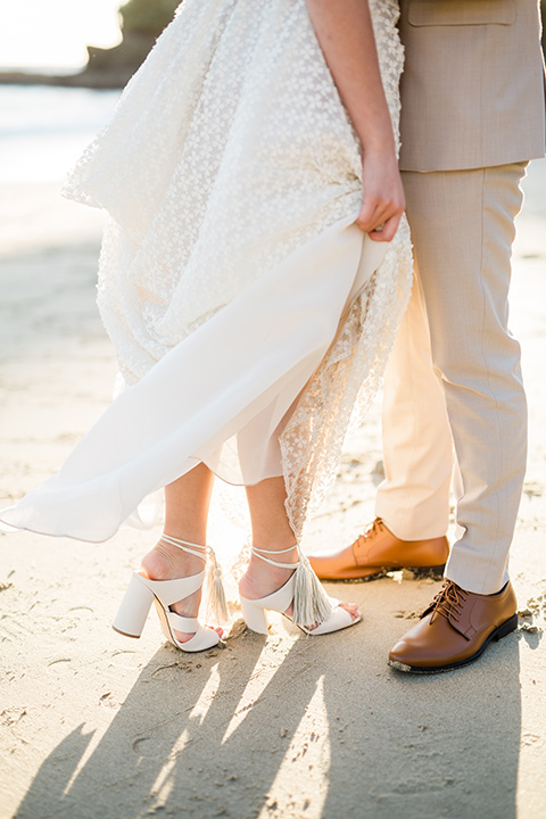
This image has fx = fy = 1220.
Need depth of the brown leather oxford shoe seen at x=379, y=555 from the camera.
The range from the camera to the brown leather oxford shoe seen at x=379, y=555 is 2.40 m.

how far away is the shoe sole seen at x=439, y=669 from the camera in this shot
The depth of the shoe sole seen at x=439, y=669 is 2.09 m.

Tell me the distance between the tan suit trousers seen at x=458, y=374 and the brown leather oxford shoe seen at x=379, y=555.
The Euclidean distance from the tan suit trousers seen at x=458, y=374 to the brown leather oxford shoe seen at x=379, y=555 measures 0.49 m.

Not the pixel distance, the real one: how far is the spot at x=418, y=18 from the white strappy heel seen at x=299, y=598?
The white strappy heel seen at x=299, y=598 lies at a distance from the spot at x=418, y=18 of about 1.01 m.

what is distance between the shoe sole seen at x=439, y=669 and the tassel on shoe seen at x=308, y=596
In the real scene, the shoe sole seen at x=439, y=669 and the tassel on shoe seen at x=308, y=596 are separated by 0.26 m, point to point.

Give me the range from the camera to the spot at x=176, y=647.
The range from the camera to the spot at x=176, y=647 is 2.19 m.

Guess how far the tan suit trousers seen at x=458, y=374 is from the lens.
The distance from the camera to the tan suit trousers seen at x=458, y=374 is 2.08 m.

